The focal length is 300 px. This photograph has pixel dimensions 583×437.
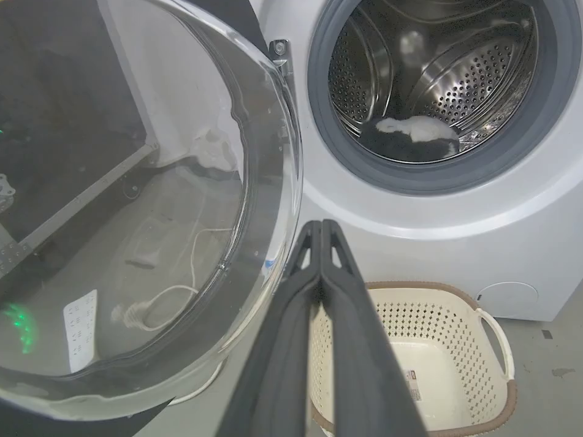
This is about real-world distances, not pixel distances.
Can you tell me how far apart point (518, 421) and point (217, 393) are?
0.534 meters

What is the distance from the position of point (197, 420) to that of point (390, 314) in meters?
0.399

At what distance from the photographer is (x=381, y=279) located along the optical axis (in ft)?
1.913

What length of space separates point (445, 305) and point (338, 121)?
38.1 cm

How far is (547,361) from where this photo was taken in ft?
1.710

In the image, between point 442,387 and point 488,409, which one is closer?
point 488,409

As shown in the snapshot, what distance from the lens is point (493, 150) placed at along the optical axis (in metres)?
0.418

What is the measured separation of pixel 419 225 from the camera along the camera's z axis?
502 millimetres

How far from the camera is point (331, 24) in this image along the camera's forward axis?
360 millimetres

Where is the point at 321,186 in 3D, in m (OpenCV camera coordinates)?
(0.050, -0.054, 0.510)

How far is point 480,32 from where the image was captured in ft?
1.671

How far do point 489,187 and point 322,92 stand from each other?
0.961ft

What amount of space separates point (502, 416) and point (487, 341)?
119 mm

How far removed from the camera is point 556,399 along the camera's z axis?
0.470 m

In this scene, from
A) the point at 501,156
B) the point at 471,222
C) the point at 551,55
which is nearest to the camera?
the point at 551,55

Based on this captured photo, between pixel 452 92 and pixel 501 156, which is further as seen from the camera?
pixel 452 92

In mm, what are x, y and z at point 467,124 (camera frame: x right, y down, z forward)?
(337, -181, 537)

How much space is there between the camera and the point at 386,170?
48.0 cm

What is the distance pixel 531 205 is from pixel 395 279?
0.881 feet

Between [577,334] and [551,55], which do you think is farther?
[577,334]

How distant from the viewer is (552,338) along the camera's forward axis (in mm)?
552

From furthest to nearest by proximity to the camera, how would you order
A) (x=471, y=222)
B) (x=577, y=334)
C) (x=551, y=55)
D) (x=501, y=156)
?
1. (x=577, y=334)
2. (x=471, y=222)
3. (x=501, y=156)
4. (x=551, y=55)

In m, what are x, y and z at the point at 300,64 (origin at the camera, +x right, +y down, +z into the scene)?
(0.011, -0.210, 0.401)
